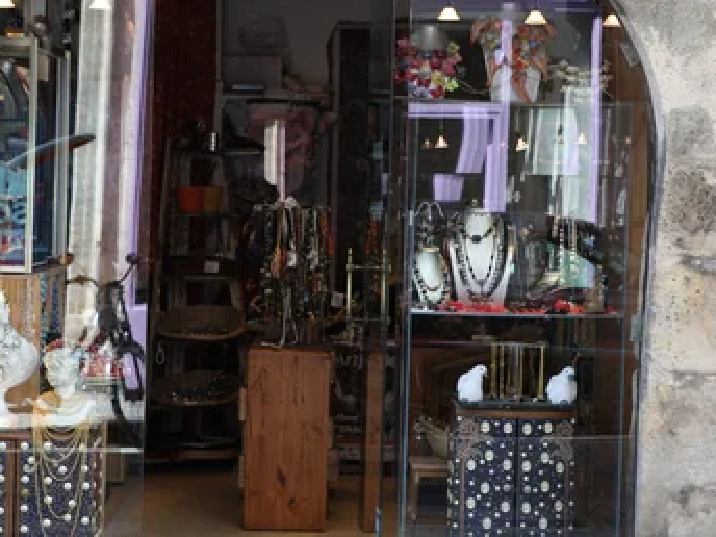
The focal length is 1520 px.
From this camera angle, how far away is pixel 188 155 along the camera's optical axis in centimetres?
905

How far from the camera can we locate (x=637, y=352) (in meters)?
6.15

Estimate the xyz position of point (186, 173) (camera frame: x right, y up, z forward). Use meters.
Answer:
(-1.02, 0.56, 9.03)

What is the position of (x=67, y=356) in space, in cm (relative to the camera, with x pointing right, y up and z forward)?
(-121, -37, 637)

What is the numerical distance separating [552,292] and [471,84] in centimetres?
95

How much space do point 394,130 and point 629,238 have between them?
1105mm

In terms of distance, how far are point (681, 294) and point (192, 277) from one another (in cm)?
374

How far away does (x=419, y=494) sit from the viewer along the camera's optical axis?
6.37 meters

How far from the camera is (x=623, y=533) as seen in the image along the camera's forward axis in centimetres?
617

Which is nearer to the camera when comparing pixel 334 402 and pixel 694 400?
pixel 694 400

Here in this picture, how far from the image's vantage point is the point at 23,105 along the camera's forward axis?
650 cm

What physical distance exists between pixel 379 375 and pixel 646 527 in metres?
1.53

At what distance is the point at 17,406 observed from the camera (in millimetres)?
6301

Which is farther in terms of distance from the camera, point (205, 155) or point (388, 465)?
point (205, 155)

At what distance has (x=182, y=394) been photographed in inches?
345

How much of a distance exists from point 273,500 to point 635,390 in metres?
2.12

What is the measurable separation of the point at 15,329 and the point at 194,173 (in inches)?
113

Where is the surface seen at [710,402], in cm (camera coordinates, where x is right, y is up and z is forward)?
(139, -53, 601)

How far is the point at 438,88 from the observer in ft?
21.0

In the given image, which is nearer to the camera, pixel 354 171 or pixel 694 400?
pixel 694 400

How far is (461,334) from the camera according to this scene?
6412 millimetres
